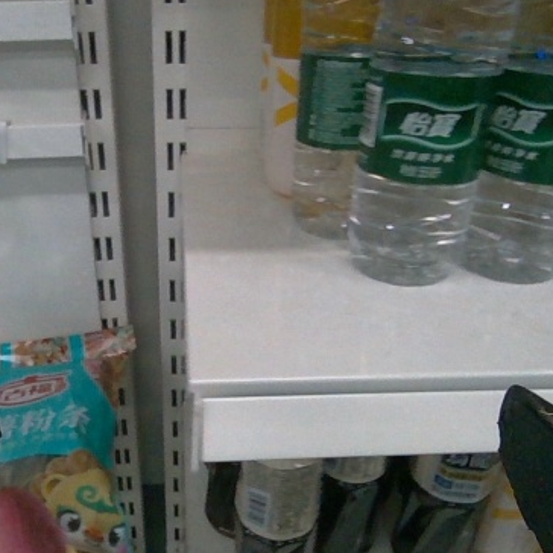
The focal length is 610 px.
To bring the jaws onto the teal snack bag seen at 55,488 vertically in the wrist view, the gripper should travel 0.303 m down.
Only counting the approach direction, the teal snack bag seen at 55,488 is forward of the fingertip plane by 0.252 m.
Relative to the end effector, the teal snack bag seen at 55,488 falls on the left.
